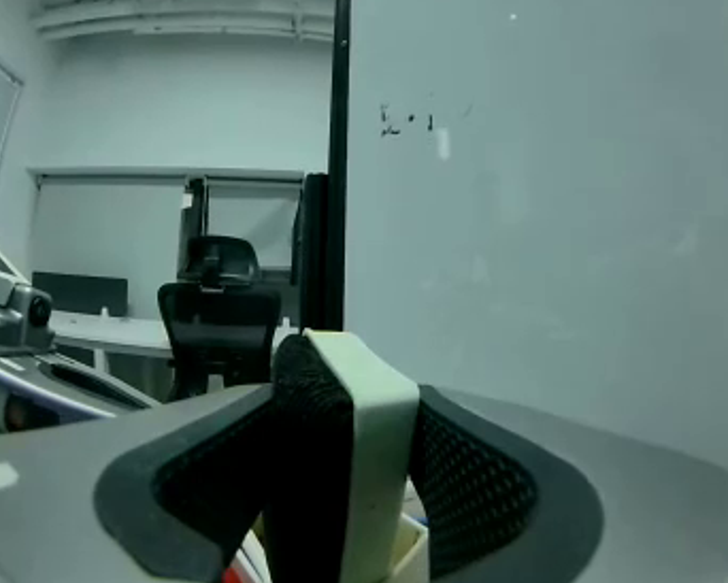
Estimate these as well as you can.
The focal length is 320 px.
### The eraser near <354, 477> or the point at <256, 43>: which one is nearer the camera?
eraser near <354, 477>

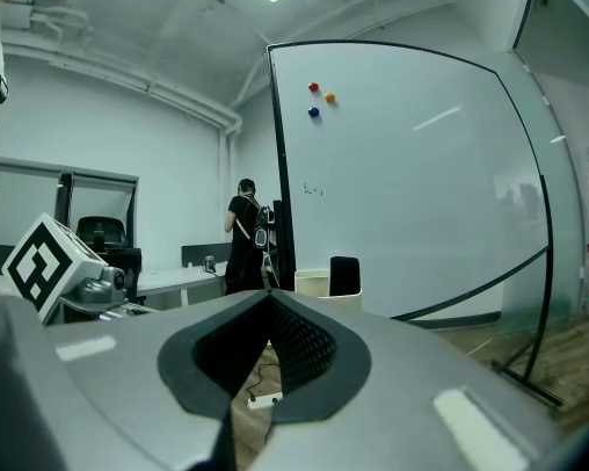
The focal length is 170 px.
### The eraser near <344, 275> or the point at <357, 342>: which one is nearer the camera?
point at <357, 342>

